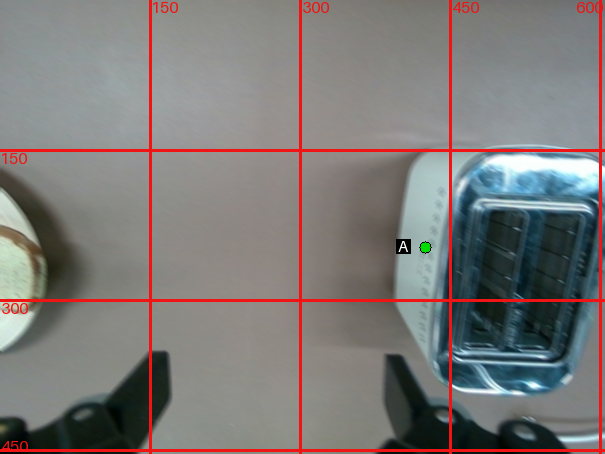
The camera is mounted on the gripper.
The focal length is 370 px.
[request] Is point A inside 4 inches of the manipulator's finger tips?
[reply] No
